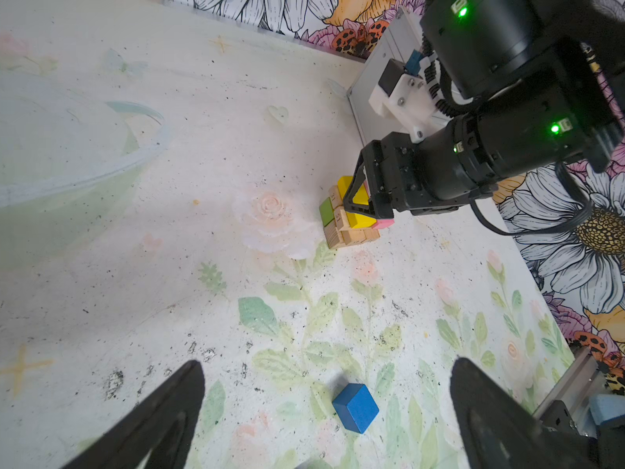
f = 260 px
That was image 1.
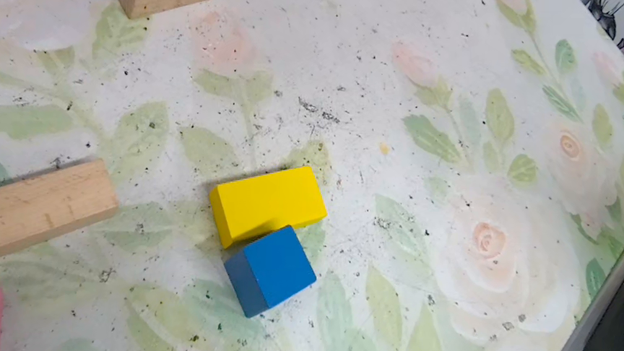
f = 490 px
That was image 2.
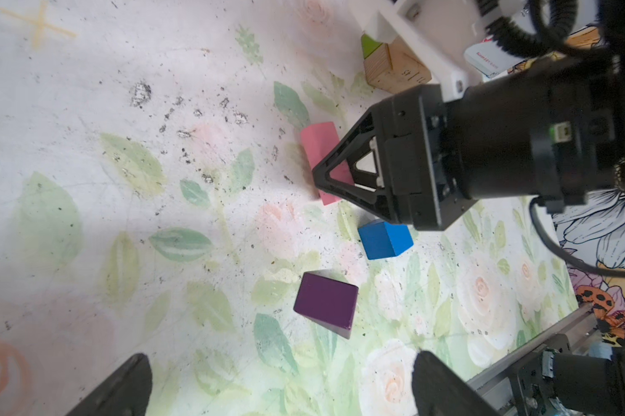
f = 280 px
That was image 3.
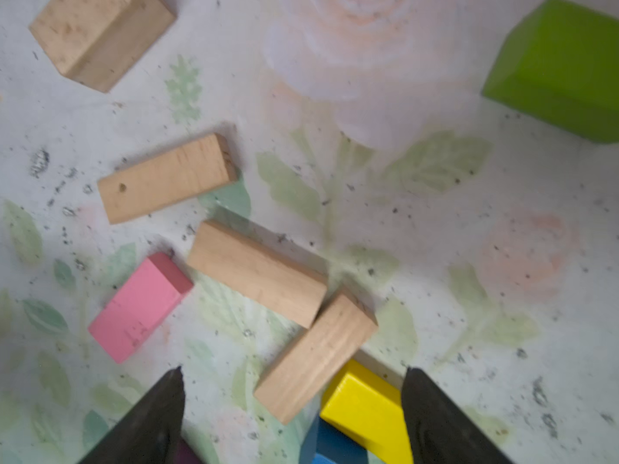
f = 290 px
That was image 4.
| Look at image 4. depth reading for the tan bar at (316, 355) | 15.5 centimeters. |
